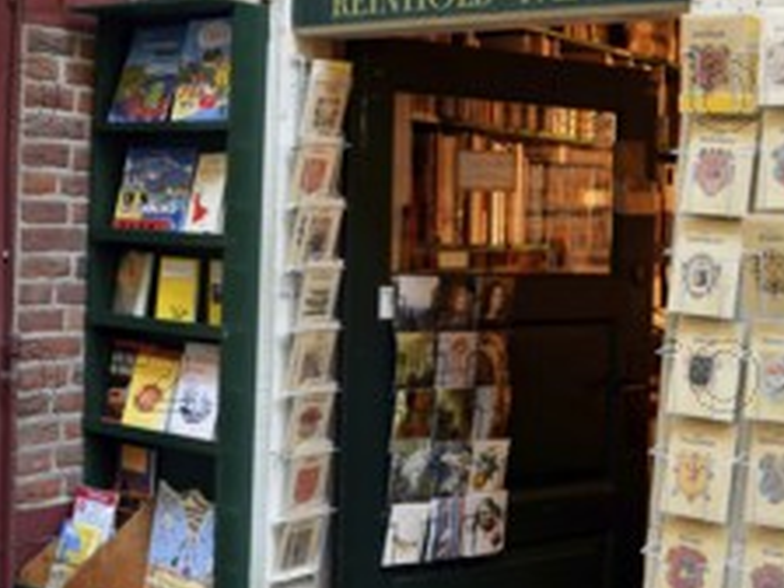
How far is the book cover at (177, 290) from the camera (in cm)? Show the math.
Endpoints: (177, 257), (177, 323)
Physical span ~ 20.7 cm
Apparent span = 323 - 257 = 66 px
Focal length ~ 1340 px
Distance from the camera = focal length * physical span / apparent span = 1340 * 20.7 / 66 = 420.3 cm
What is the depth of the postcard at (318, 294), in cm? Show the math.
Endpoints: (320, 263), (320, 319)
Physical span ~ 17.0 cm
Apparent span = 319 - 263 = 56 px
Distance from the camera = focal length * physical span / apparent span = 1340 * 17.0 / 56 = 406.8 cm
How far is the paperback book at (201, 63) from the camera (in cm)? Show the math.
Endpoints: (202, 18), (199, 122)
Physical span ~ 31.8 cm
Apparent span = sqrt((202 - 199)**2 + (122 - 18)**2) = 104 px
Distance from the camera = focal length * physical span / apparent span = 1340 * 31.8 / 104 = 409.7 cm
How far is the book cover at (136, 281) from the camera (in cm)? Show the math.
Endpoints: (137, 251), (129, 317)
Physical span ~ 21.1 cm
Apparent span = sqrt((137 - 129)**2 + (317 - 251)**2) = 66 px
Distance from the camera = focal length * physical span / apparent span = 1340 * 21.1 / 66 = 428.4 cm
